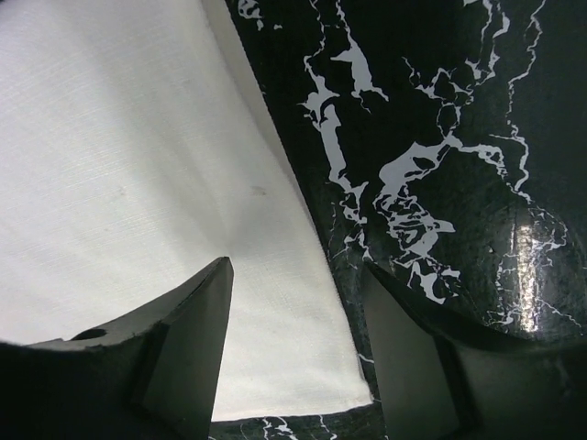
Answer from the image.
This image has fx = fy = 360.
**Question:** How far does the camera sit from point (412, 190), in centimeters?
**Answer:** 13.6 cm.

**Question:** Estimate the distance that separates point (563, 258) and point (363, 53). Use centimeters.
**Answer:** 12.0 cm.

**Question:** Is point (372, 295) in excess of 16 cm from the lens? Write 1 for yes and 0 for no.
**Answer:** 0

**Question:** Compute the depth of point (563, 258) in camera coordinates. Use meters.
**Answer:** 0.150 m.

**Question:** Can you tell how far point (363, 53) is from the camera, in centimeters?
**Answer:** 11.1 cm.

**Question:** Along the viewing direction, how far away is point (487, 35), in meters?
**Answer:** 0.105 m.

